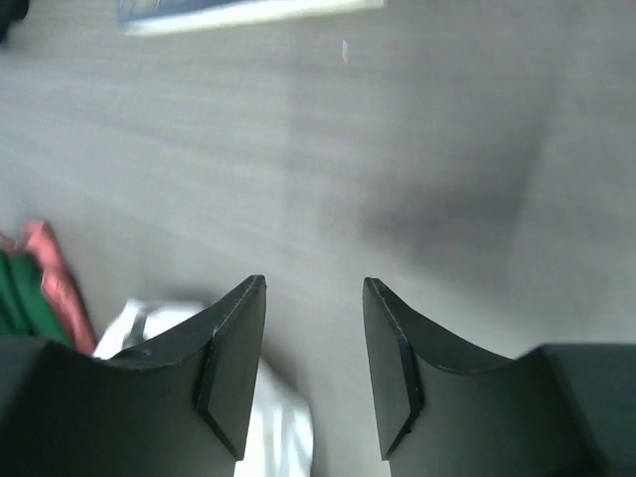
Q: From the viewpoint of someone looking out from the camera, is the reddish cloth seen at (38, 242) on their right or left?
A: left
Q: Would rotating the camera to the right push the reddish cloth seen at (38, 242) further from the centre of view?
A: yes
